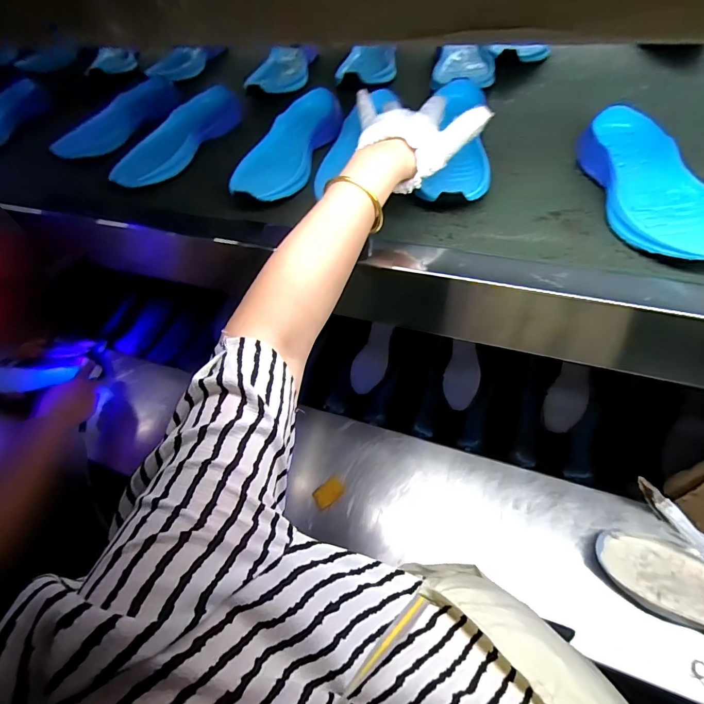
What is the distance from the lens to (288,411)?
0.278 m

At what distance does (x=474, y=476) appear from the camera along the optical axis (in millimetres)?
698

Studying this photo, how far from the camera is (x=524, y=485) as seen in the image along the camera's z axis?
0.677 m

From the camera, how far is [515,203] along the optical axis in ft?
1.483

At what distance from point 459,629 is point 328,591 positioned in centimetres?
10.0

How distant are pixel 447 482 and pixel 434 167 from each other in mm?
517

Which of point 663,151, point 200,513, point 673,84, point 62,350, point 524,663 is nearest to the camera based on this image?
point 200,513

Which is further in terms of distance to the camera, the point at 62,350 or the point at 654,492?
the point at 62,350

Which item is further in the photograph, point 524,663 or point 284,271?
point 284,271

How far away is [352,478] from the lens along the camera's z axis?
716 mm

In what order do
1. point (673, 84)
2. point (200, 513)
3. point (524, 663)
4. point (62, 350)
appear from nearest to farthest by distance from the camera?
point (200, 513) → point (524, 663) → point (673, 84) → point (62, 350)

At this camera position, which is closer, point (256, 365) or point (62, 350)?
point (256, 365)

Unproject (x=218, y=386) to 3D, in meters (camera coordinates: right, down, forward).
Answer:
(-0.083, 0.021, 0.250)

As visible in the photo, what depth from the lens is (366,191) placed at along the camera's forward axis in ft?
1.156

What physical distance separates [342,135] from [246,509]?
19.89 inches

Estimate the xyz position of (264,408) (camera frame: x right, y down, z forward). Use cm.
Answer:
(-5.3, 3.4, 24.3)

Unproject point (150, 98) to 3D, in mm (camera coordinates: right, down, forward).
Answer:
(-342, -431, 684)

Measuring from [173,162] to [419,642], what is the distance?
640 millimetres

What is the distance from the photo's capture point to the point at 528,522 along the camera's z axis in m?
0.643

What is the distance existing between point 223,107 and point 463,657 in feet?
2.517

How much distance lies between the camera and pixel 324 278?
1.062 feet

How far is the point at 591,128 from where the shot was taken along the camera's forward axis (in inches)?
17.80

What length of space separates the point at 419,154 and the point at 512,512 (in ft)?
1.836
